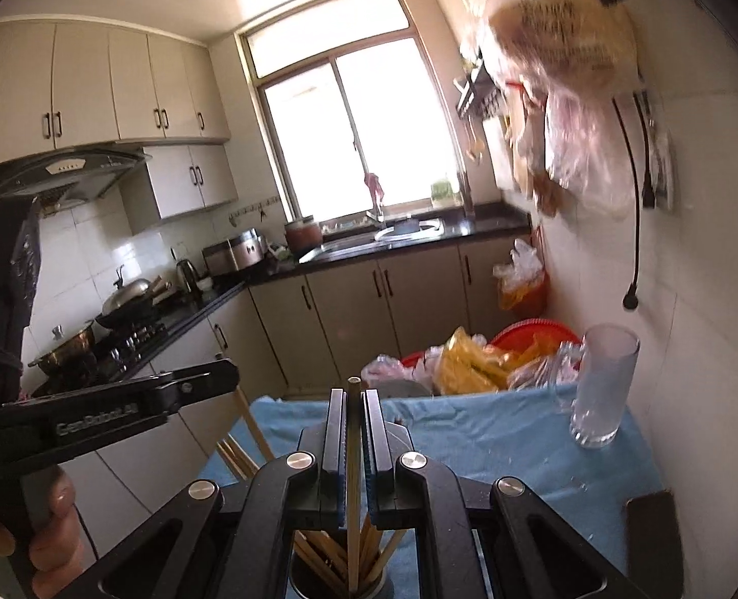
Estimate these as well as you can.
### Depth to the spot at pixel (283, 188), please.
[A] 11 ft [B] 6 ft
B

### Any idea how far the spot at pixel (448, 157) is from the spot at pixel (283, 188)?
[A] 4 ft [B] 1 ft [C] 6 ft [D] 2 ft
A

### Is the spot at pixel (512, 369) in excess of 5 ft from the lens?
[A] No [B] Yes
A

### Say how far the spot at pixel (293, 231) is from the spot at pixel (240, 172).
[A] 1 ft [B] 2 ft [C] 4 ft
B

